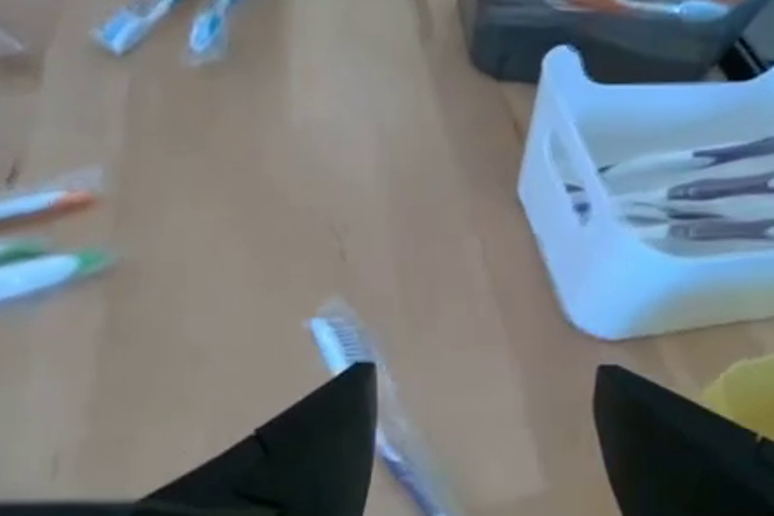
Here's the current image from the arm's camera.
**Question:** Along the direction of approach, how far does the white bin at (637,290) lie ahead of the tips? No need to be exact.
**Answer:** About 139 millimeters, forward only.

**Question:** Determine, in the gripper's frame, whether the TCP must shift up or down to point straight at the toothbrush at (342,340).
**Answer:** Shift down.

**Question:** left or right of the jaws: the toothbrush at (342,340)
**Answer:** The toothbrush at (342,340)? left.

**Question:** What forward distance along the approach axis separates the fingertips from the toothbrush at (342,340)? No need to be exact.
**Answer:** 145 millimeters in the pointing direction.

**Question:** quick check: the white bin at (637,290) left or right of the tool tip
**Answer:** My answer: right.

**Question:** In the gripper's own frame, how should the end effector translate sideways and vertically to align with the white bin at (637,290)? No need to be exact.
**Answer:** It's 77 millimeters right and 30 millimeters down in the gripper's frame.

